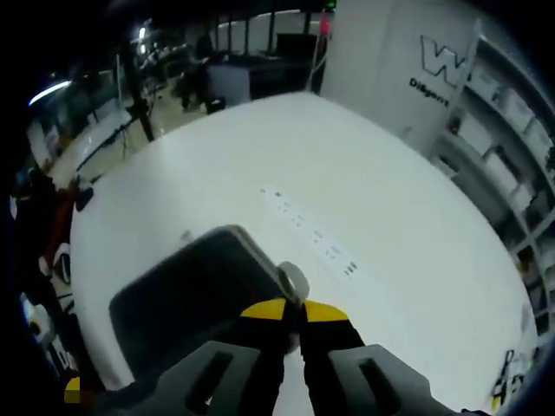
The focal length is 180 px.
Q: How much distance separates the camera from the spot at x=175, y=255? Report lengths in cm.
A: 26.5
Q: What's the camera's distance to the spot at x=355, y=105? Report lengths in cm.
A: 198.8
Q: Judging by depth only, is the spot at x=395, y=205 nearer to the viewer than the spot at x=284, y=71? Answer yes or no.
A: Yes
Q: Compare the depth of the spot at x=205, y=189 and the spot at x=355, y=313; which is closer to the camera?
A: spot at x=355, y=313
